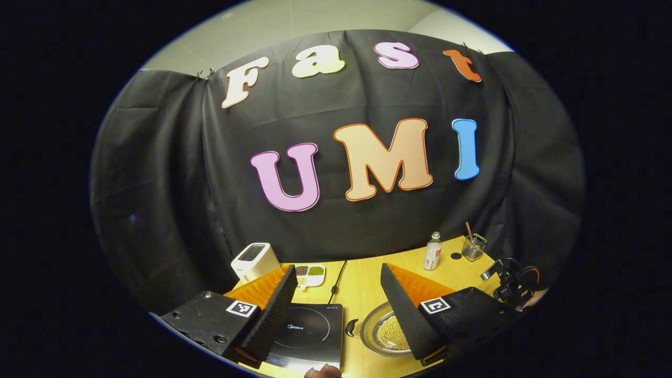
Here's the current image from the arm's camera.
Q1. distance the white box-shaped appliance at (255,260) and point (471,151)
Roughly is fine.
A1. Approximately 101 cm.

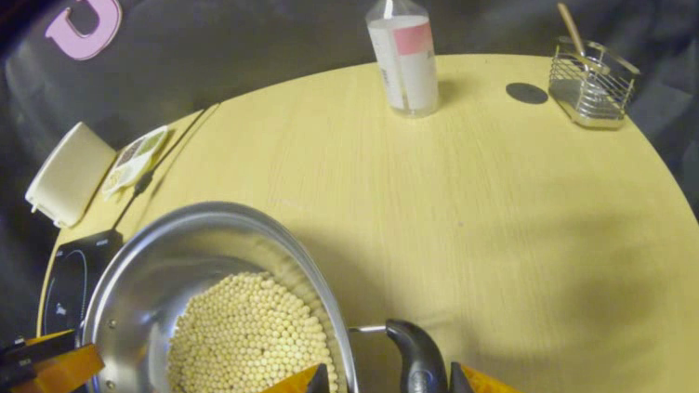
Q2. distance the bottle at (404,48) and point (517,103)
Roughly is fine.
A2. Approximately 16 cm.

